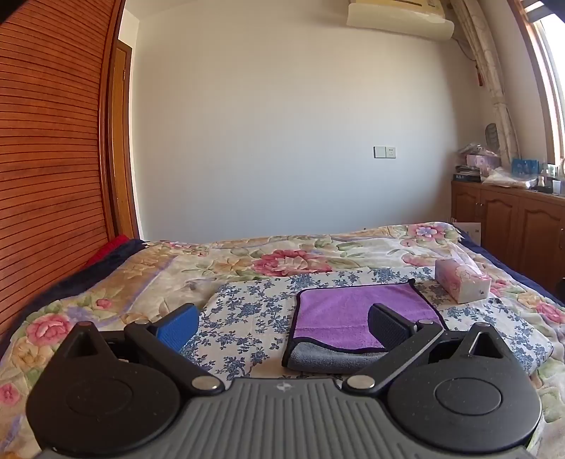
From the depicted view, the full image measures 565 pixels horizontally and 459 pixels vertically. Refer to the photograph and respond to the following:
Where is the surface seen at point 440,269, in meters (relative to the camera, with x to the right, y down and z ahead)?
(0.384, 0.060, 0.567)

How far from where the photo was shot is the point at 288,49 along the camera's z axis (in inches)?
59.35

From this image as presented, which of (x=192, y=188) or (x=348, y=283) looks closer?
(x=348, y=283)

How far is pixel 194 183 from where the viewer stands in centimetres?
180.4

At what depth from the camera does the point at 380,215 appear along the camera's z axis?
1.82m

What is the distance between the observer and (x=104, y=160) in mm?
817

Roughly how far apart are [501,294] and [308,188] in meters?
1.45

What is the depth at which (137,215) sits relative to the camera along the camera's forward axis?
183.8 cm

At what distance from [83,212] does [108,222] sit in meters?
0.15

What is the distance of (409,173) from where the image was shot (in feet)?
5.69

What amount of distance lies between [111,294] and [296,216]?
141.4cm

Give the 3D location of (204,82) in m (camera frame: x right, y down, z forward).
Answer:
(-0.583, -1.178, 1.587)

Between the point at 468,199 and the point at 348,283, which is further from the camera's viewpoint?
the point at 468,199

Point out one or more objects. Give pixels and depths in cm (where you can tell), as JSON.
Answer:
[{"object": "slatted wooden wardrobe", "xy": [46, 159]}, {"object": "blue-flowered cloth", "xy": [247, 317], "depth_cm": 52.0}, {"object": "tissue box", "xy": [462, 280], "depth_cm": 46.0}, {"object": "purple towel", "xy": [352, 314], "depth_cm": 48.7}]

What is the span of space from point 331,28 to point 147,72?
1.47 metres

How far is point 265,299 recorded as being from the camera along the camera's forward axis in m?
0.60

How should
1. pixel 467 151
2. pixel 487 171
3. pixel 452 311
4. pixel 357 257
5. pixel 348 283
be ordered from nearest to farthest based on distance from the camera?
pixel 452 311 < pixel 348 283 < pixel 357 257 < pixel 487 171 < pixel 467 151

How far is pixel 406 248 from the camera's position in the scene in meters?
0.93
